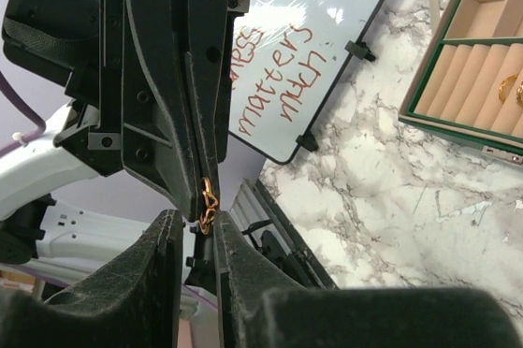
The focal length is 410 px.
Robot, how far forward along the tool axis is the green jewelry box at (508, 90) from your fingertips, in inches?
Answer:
5.3 inches
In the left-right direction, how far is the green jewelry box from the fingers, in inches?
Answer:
8.2 inches right
